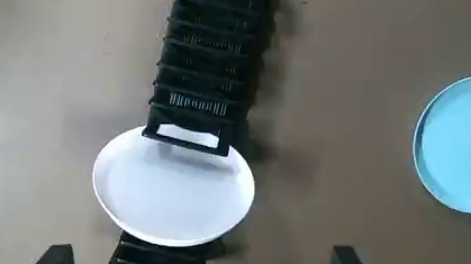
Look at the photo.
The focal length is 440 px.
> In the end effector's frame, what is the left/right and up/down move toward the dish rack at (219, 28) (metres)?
0.005 m to the left; 0.094 m up
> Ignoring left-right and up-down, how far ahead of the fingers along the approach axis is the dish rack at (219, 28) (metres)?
0.397 m
